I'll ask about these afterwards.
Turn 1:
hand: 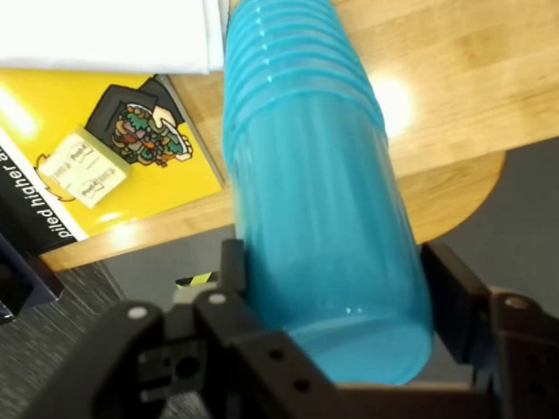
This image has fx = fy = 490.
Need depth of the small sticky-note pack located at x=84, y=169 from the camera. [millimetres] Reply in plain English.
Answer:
The depth is 371 millimeters.
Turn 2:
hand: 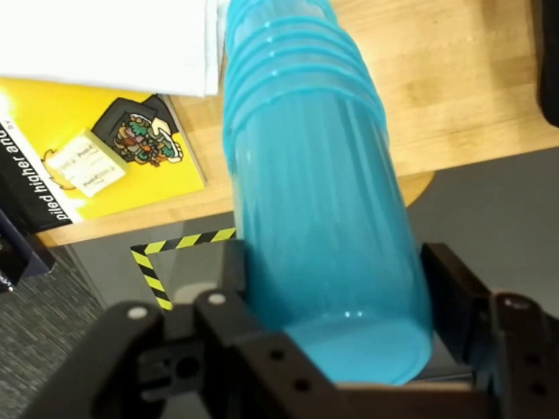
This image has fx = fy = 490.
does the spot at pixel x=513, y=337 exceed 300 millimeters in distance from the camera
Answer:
no
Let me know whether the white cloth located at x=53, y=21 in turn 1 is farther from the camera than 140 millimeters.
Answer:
yes
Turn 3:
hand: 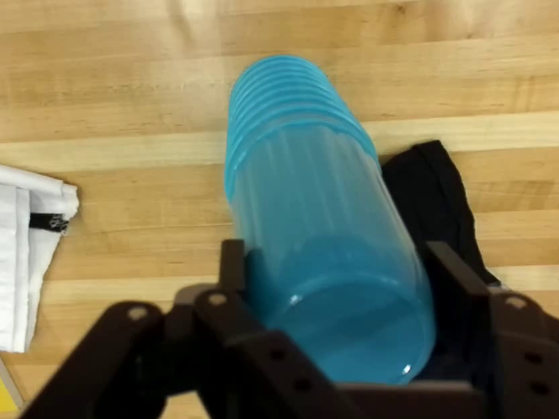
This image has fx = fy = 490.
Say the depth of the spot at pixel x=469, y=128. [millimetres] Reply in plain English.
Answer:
Somewhere near 356 millimeters.
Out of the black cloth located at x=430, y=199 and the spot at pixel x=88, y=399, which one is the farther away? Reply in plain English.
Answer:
The black cloth located at x=430, y=199 is deeper.
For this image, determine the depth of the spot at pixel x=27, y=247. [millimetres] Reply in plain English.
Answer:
Depth: 385 millimeters.
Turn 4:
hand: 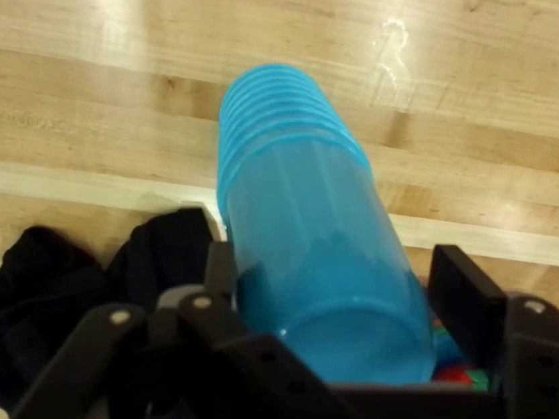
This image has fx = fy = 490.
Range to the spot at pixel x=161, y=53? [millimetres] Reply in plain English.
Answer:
I'd say 315 millimeters.
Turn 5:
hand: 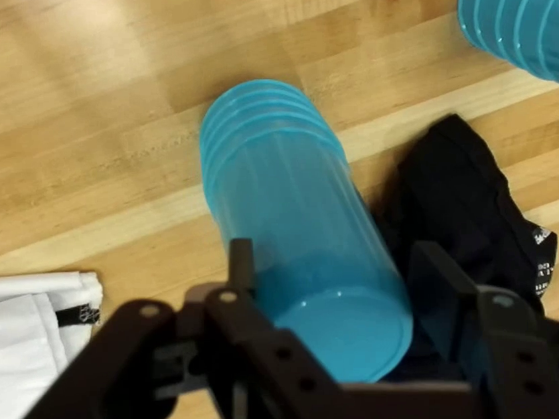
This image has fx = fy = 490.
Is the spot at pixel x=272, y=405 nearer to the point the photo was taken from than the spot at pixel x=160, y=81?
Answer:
yes
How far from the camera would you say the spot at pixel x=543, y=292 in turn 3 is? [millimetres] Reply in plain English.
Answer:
I'd estimate 428 millimeters.
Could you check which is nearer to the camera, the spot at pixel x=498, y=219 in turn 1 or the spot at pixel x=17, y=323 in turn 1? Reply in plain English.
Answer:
That would be the spot at pixel x=498, y=219 in turn 1.
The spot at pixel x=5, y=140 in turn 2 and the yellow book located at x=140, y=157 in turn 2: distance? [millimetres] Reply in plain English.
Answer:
About 118 millimeters apart.
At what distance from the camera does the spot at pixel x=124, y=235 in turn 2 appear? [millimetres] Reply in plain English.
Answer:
Estimated at 1883 millimeters.
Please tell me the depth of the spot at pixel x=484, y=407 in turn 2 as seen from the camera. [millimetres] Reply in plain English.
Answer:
91 millimeters or so.
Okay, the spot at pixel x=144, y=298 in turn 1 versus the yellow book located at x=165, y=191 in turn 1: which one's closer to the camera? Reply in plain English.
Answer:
The yellow book located at x=165, y=191 in turn 1, it seems.
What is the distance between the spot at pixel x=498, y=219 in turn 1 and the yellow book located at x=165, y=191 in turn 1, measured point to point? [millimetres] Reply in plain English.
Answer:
I get 1356 millimeters.
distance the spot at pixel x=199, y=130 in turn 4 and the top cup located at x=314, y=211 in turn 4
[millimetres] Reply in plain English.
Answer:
Best guess: 204 millimeters.
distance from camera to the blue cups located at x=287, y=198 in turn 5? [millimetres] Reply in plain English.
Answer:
Maybe 183 millimeters.
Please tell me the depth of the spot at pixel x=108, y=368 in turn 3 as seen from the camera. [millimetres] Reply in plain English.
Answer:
Looks like 93 millimeters.
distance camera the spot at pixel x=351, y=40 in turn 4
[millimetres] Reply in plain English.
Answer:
Maybe 323 millimeters.
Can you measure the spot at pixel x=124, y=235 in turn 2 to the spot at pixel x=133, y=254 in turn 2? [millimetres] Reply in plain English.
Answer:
Estimated: 104 millimeters.
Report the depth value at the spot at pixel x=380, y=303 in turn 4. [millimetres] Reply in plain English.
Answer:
Somewhere near 134 millimeters.
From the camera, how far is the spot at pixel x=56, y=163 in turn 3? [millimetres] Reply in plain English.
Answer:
I'd say 367 millimeters.
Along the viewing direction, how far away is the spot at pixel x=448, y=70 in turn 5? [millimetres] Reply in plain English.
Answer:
It's 321 millimeters away.
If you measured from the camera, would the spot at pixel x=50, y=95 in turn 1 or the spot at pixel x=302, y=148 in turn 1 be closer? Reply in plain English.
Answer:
That would be the spot at pixel x=302, y=148 in turn 1.
